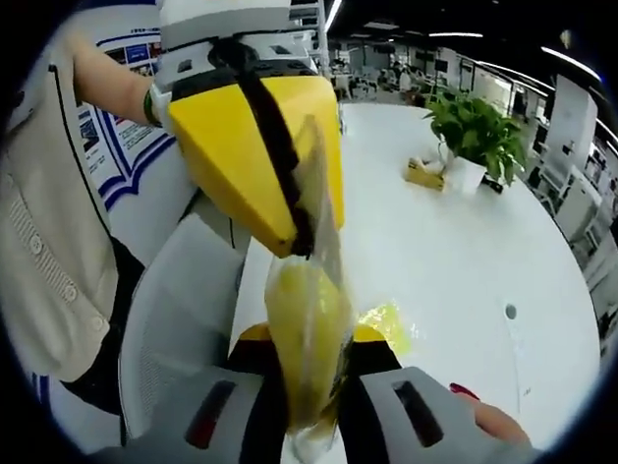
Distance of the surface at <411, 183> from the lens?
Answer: About 0.608m.
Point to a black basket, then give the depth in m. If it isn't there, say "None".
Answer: None
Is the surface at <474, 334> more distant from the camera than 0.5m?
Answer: No.
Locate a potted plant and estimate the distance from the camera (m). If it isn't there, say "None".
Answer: <475, 130>, 0.376m
